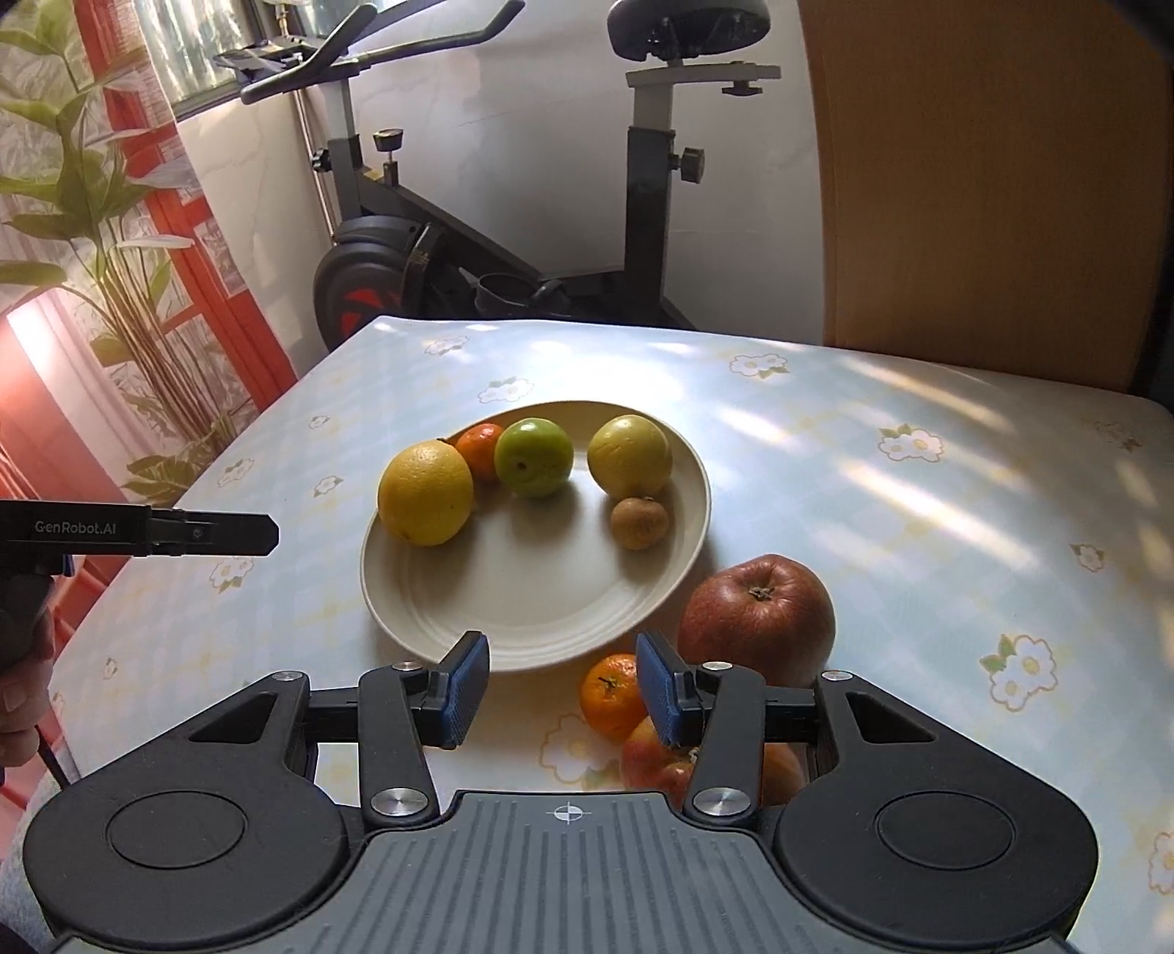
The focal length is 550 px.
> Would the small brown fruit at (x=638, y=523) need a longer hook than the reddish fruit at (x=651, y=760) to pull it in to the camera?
Yes.
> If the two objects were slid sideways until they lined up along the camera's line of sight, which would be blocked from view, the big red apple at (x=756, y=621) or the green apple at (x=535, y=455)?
The green apple.
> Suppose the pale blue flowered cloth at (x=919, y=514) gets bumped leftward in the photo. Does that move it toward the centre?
Yes.
